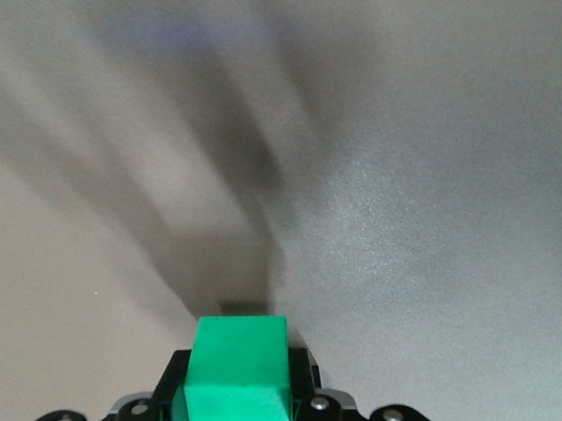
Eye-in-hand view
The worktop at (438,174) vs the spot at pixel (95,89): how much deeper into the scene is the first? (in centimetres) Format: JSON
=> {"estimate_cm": 2.0}
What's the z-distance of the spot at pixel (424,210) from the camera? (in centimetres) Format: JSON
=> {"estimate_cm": 16.1}
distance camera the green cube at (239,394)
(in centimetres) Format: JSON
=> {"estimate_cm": 13.6}
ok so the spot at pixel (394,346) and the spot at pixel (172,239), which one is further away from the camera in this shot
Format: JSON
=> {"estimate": "spot at pixel (394,346)"}
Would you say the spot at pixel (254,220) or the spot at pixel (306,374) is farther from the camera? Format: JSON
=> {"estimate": "spot at pixel (254,220)"}
